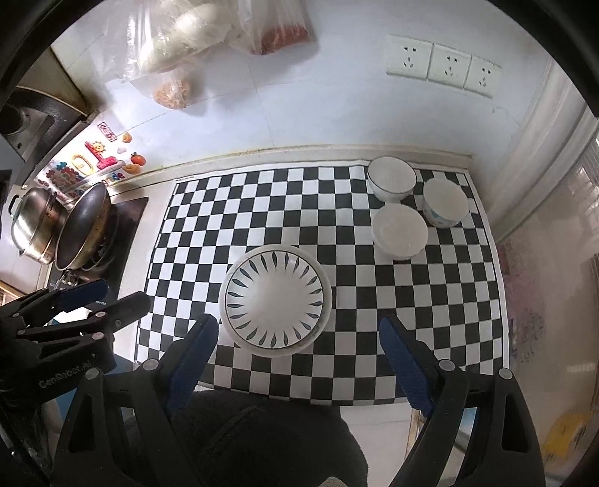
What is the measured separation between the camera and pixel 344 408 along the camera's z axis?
12.21 inches

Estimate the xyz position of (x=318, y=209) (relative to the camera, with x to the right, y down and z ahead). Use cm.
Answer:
(3.6, -8.9, 45.3)

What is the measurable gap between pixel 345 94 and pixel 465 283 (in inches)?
16.43

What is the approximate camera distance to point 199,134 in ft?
1.442

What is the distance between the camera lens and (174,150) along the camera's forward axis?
0.482m

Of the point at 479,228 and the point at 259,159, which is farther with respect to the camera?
the point at 259,159

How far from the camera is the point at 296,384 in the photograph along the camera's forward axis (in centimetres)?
33.5

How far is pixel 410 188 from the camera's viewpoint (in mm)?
389

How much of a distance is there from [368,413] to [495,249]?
1.371 feet

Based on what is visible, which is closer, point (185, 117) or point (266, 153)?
point (185, 117)

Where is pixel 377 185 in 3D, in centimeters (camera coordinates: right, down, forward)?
(14.9, -13.2, 41.0)

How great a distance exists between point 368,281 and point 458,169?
389mm

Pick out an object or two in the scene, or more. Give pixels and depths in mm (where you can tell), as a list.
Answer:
- dark fuzzy sleeve (262, 438)
- larger white plate (325, 300): 353 mm

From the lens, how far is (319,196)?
46.5 centimetres

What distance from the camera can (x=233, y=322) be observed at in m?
0.353

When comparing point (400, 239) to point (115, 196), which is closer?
point (400, 239)

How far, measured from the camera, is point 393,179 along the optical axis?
16.06 inches

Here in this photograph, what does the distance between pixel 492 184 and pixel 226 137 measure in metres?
0.643
